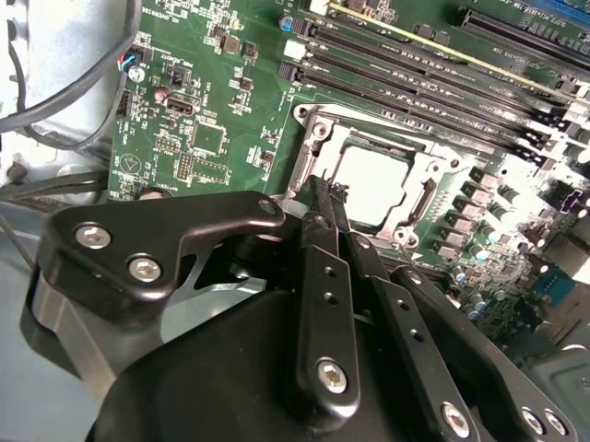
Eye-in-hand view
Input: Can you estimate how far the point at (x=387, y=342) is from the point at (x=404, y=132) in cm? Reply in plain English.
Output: Roughly 14.5 centimetres in a straight line.
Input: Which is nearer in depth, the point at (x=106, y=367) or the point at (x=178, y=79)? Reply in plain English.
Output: Pretty sure it's the point at (x=106, y=367).
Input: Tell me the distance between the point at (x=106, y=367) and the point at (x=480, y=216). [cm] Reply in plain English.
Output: 22.6 centimetres
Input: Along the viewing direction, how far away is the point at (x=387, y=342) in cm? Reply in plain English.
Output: Somewhere near 8.3 centimetres.
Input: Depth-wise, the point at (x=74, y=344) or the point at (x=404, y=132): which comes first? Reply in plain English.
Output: The point at (x=74, y=344) is the nearer one.
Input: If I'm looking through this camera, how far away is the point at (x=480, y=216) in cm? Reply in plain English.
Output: That's 22.9 centimetres.
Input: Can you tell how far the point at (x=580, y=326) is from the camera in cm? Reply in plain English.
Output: The depth is 23.1 centimetres.
